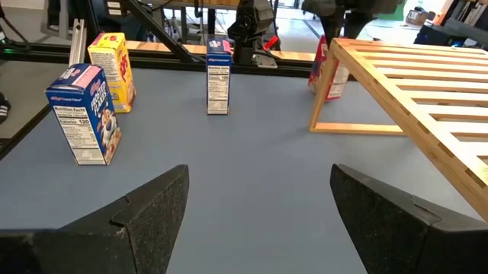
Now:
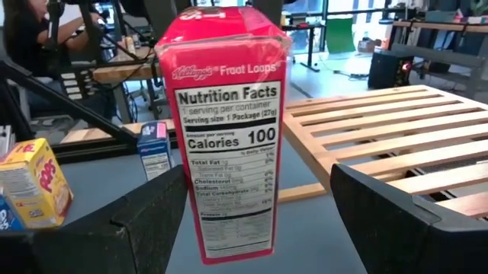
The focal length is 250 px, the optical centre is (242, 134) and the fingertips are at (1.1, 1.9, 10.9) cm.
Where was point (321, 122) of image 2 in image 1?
[382, 61]
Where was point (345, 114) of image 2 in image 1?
[406, 58]
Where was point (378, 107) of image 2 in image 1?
[438, 58]
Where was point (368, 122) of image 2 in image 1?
[427, 67]
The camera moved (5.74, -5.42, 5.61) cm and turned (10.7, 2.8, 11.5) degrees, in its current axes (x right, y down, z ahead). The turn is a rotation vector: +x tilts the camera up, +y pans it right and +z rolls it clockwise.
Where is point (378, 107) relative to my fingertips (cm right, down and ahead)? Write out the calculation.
Match in image 1: (438, 58)
Lens distortion: small, but there's too little parallax to triangulate reliably
Estimated depth ≈ 30.7 cm
Right of the camera ≈ 16.9 cm
Down from the camera ≈ -3.4 cm
From the fingertips = (right, down, depth) − fingertips = (16.9, -3.4, 30.7) − (1.1, 1.9, 10.9) = (15.8, -5.3, 19.8) cm
Is that point where the fingertips would close? no
